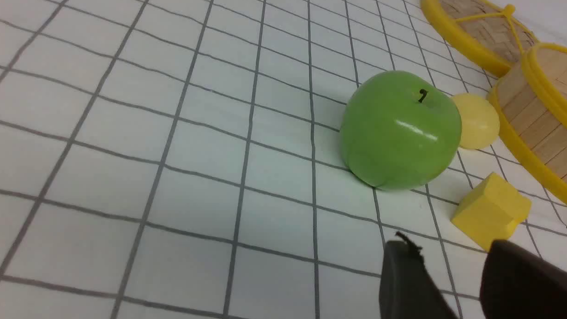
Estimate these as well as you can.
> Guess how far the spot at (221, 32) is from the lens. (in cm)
34.9
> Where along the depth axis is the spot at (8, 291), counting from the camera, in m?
0.168
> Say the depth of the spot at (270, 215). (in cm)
24.3
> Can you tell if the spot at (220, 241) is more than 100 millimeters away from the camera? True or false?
true
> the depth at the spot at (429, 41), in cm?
50.9
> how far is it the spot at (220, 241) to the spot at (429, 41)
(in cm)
40.5
